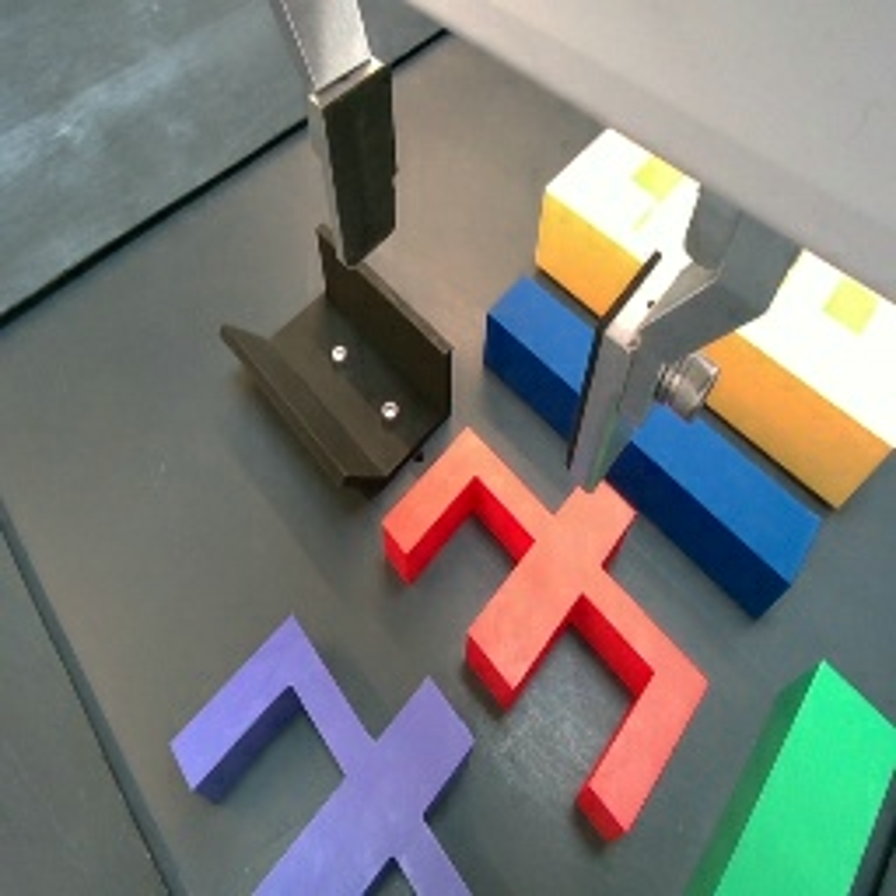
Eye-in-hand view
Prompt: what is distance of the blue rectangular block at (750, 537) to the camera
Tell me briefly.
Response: I'd estimate 0.277m.

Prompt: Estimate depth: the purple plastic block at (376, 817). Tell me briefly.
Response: Close to 0.228m.

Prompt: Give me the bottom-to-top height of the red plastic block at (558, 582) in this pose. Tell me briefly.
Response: Its top is 0.030m up.

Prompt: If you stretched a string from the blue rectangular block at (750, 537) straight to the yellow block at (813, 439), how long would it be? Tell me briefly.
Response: Just about 0.075m.

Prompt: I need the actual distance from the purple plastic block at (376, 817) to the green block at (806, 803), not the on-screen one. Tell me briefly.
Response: roughly 0.179m

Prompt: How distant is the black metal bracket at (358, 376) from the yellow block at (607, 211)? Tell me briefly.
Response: The distance is about 0.184m.

